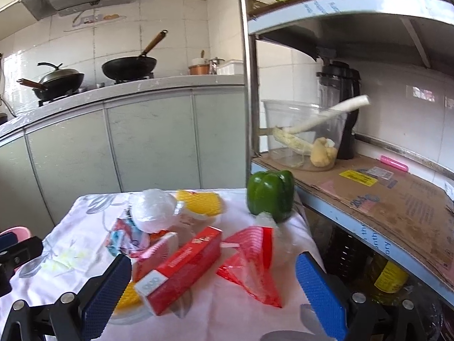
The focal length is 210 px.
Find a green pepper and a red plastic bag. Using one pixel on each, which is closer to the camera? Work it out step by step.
Green pepper: pixel (270, 190), depth ≈ 31.8 cm
Red plastic bag: pixel (246, 268), depth ≈ 21.2 cm
Comparison: 21.2 < 31.8
Closer to the camera: red plastic bag
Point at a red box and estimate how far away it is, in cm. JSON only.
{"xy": [165, 284], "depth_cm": 20.8}
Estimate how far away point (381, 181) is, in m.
0.367
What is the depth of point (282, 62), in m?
0.766
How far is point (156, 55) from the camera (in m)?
1.135
